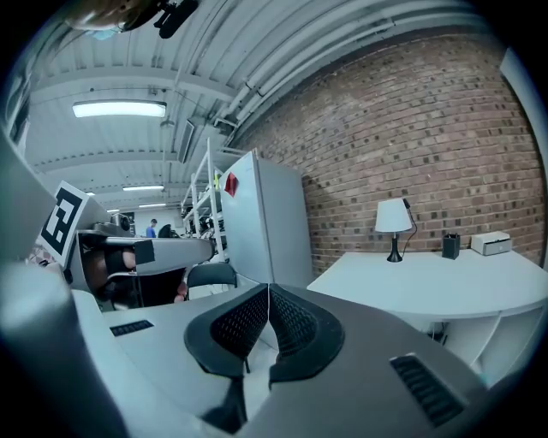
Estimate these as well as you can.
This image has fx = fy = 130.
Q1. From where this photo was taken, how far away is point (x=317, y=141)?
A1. 1027 mm

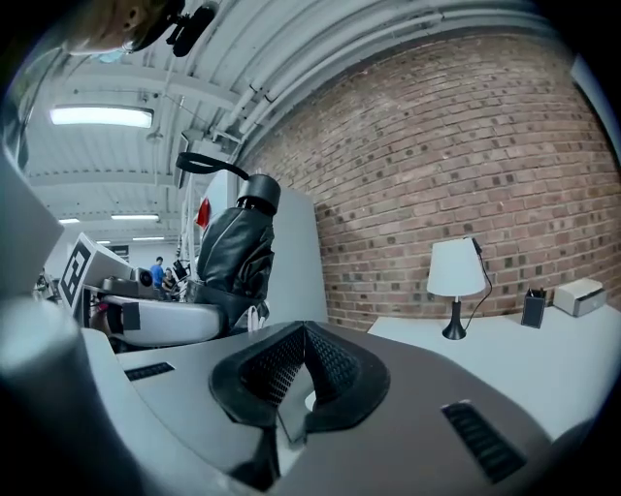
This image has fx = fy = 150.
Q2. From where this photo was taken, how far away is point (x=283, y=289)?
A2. 640 mm

